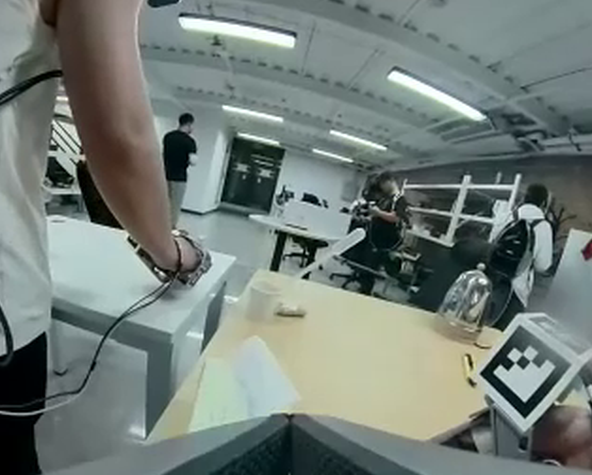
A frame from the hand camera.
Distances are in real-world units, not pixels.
### Length of the straight line joining the point at 240,249 and the point at 434,251? Answer in a sentence.
Measured point to point, the point at 240,249 and the point at 434,251 are 2.96 m apart.

### Where along the depth axis is the point at 61,251, counting from the camera? Answer in a sentence.
Relative to the camera, the point at 61,251 sits at a depth of 0.63 m.

### Which one is farther, camera-wise: the point at 434,251 or the point at 462,285? Answer in a sentence.
Ranking the point at 434,251 and the point at 462,285 by depth, the farther comes out as the point at 434,251.

### please estimate depth for the point at 232,53
Answer in a sentence.
The point at 232,53 lies at roughly 3.74 m from the camera.

